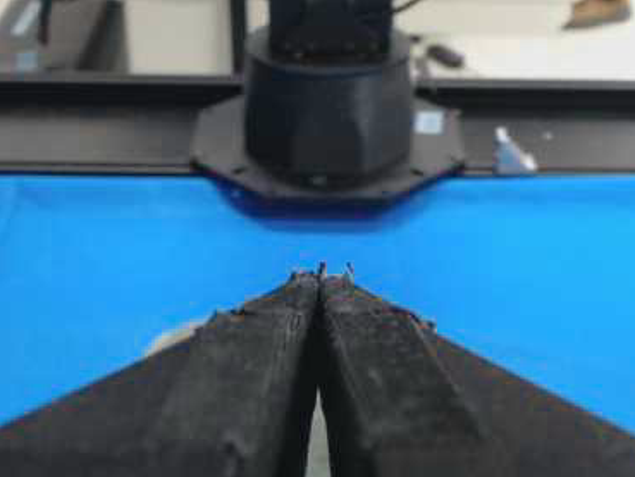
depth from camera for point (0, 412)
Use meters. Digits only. 0.526
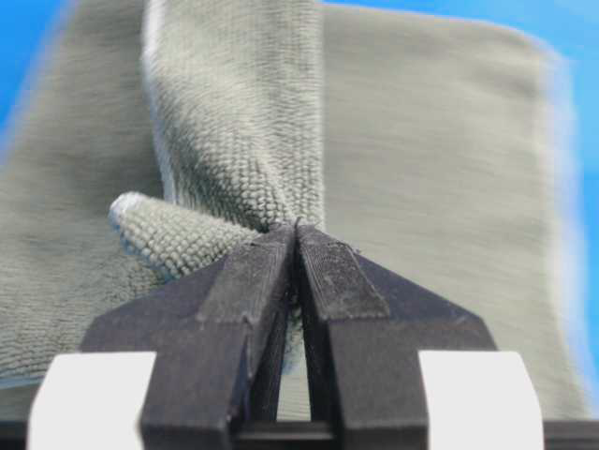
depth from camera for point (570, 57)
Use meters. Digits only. 0.350
